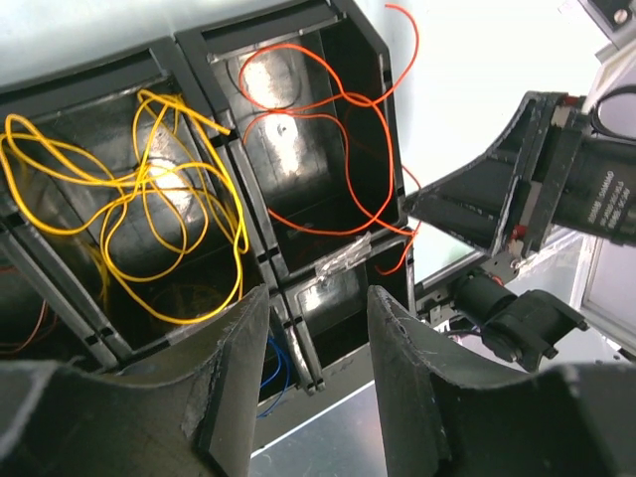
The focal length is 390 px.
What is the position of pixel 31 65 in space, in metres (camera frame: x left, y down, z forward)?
(0.178, -0.108, 0.236)

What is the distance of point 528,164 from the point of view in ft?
0.732

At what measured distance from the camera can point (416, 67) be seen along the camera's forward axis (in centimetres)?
35.7

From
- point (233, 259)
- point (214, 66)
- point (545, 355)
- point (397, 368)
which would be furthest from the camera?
point (545, 355)

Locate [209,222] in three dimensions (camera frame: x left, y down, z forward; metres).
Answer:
(0.095, -0.017, 0.328)

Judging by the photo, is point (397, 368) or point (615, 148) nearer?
point (397, 368)

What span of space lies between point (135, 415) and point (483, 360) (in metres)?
0.061

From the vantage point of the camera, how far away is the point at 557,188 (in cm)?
21.6

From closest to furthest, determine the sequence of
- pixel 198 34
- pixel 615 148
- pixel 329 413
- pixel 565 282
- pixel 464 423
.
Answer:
pixel 464 423
pixel 615 148
pixel 198 34
pixel 329 413
pixel 565 282

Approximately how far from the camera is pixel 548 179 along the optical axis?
0.218 m

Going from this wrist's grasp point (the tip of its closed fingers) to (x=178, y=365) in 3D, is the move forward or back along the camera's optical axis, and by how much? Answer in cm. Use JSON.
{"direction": "back", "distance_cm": 7.7}

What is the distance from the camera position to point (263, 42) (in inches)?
9.75

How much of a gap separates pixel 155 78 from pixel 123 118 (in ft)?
0.188

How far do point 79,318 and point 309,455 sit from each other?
433mm

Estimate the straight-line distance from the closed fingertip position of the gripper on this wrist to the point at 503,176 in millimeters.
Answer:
157

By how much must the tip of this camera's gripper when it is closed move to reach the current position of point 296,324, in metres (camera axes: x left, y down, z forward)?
(0.018, 0.050, 0.168)

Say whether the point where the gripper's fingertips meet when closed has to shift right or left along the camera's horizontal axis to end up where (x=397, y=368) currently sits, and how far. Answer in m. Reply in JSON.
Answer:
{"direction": "right", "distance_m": 0.020}

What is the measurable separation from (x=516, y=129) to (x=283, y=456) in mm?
500

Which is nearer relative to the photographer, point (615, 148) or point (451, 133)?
point (615, 148)

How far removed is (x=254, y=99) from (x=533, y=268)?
0.512 m

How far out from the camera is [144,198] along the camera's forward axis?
292mm

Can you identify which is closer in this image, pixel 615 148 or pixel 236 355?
pixel 236 355

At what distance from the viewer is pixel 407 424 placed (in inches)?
3.24

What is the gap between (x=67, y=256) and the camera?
0.760 feet

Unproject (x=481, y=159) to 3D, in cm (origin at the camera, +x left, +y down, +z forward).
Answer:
(-10.2, -5.3, 24.7)

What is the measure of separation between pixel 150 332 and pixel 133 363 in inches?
0.91

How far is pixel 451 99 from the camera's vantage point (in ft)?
1.283
